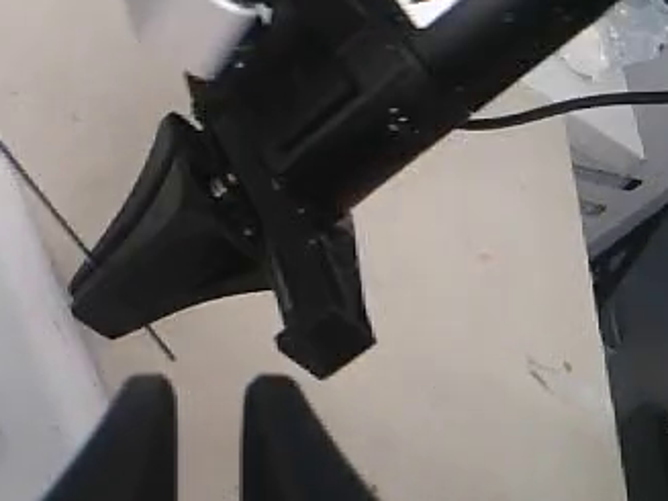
Operator: Using depth, how far is the point at column 523, row 250 from the point at column 342, row 56?
Robot: 16.7 inches
Operator: how far is the point at column 591, row 459 from the point at column 225, row 3 in real life
Robot: 16.2 inches
Operator: How far is the point at column 523, row 250 from where the picture was taken?
Robot: 26.7 inches
Operator: Checking: how far is the point at column 636, row 483 from the point at column 99, row 178?
Robot: 13.3 inches
